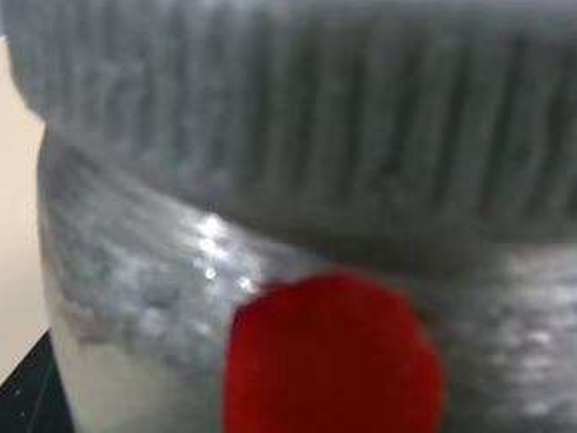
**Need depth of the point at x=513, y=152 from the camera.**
1.7 inches.

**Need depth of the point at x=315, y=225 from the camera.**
2.0 inches.

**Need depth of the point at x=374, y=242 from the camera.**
2.0 inches.

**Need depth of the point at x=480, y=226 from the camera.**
2.0 inches.

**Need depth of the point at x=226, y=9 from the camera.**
1.6 inches.

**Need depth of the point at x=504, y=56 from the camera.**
1.6 inches.

